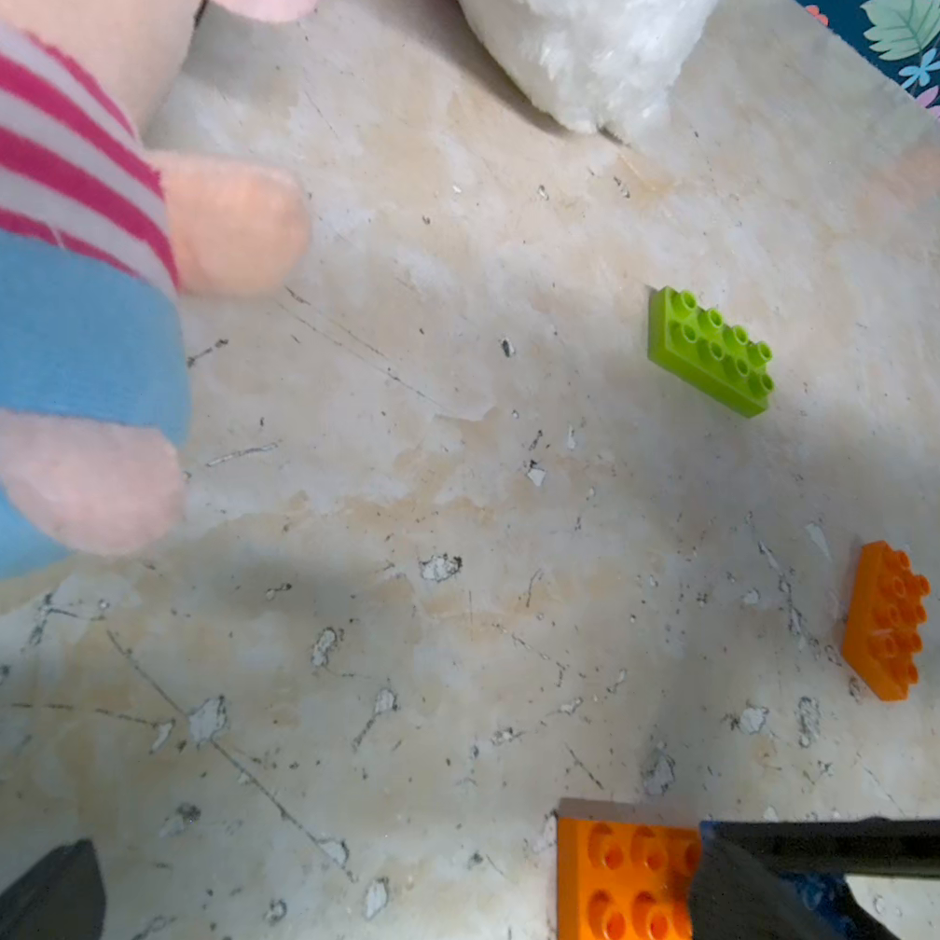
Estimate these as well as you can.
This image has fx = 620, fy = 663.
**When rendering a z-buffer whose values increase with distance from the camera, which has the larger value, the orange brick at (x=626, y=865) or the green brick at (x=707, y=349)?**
the green brick

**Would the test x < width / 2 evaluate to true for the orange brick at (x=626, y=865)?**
no

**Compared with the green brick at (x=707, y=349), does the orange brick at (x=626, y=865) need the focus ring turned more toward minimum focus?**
yes

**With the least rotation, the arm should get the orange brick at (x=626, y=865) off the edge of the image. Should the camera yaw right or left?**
left

